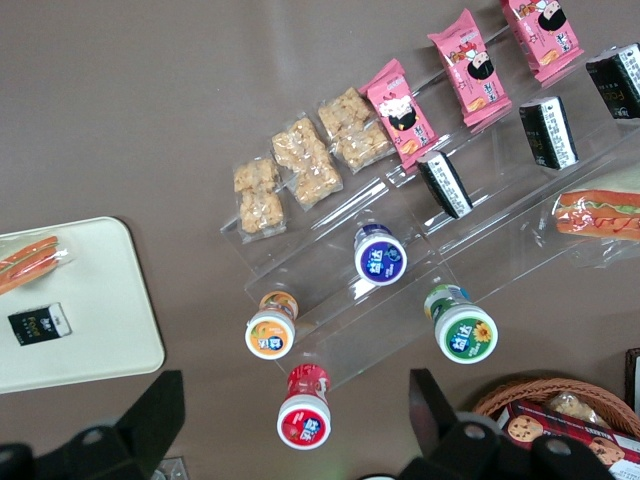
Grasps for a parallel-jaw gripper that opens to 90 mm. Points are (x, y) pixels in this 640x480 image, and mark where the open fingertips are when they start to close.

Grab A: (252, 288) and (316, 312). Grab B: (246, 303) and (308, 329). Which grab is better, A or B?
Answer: B

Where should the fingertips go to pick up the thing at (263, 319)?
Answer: [[243, 314], [303, 337]]

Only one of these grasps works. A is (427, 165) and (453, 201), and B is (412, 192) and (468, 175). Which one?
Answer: B

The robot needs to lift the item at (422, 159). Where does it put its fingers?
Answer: [[420, 195], [460, 171]]

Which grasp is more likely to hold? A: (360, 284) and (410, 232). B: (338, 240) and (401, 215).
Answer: A

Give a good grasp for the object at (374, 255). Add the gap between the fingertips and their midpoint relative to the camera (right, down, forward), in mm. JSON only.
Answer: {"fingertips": [[347, 263], [410, 242]], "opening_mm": 75, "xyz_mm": [61, 14, 440]}

